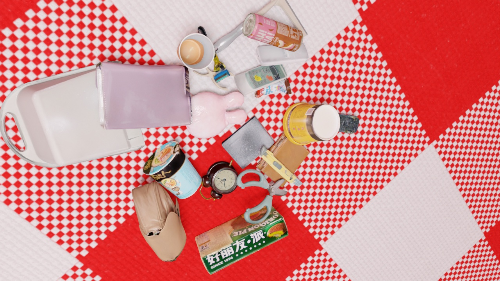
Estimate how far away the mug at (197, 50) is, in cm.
82.6
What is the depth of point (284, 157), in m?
1.000
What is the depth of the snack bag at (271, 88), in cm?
95.6
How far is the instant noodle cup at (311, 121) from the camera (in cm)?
95.5
